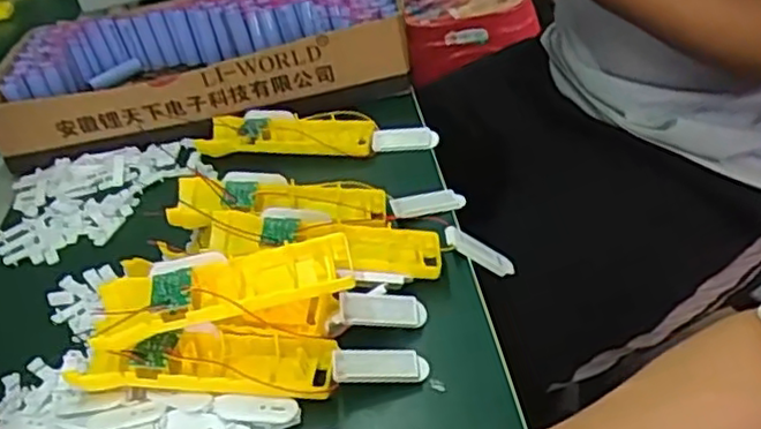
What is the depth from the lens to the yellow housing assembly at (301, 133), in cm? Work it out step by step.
Edges: (196, 139), (438, 139)
True size across the line of sight ≈ 22.2 cm
Size in the image = 438 - 196 = 242 px
Focal length ≈ 760 px
Depth = focal length × true size / size in the image = 760 × 22.2 / 242 = 69.7 cm
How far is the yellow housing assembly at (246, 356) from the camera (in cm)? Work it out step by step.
Edges: (90, 356), (428, 368)
True size across the line of sight ≈ 20.9 cm
Size in the image = √((428 - 90)² + (368 - 356)²) = 338 px
Depth = focal length × true size / size in the image = 760 × 20.9 / 338 = 47.0 cm
